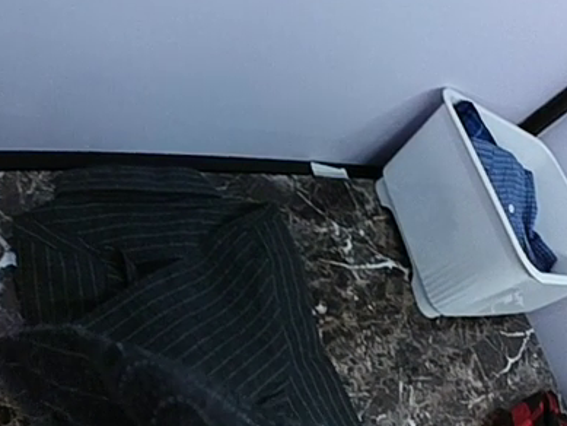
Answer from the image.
Query: how far away is point (365, 172) from the camera in this shot
Result: 737mm
Query: Quick check: how far is point (88, 168) from point (98, 223)?
Result: 58mm
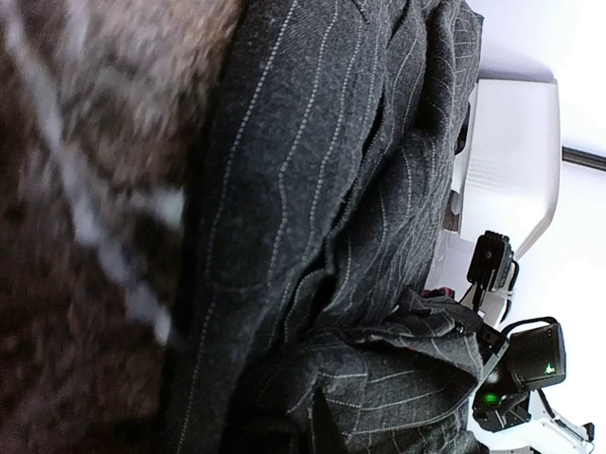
Query: how far away is point (453, 258) from the camera in this shot
Result: 737mm
Query: Quick check: how far is point (216, 397) from point (453, 258)?
Result: 784mm
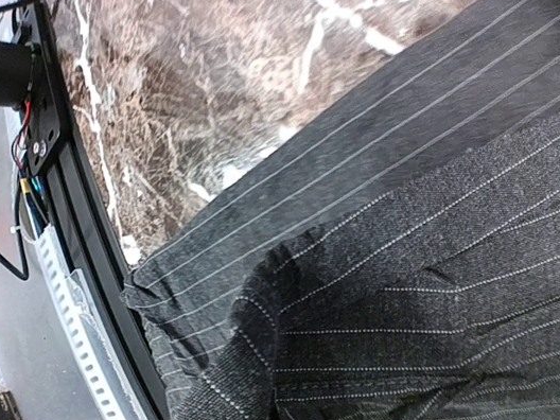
Query: how far away is point (504, 220) from the camera in this shot
Result: 109mm
Query: Quick check: how far is point (382, 360) from point (500, 372)?
Result: 47mm
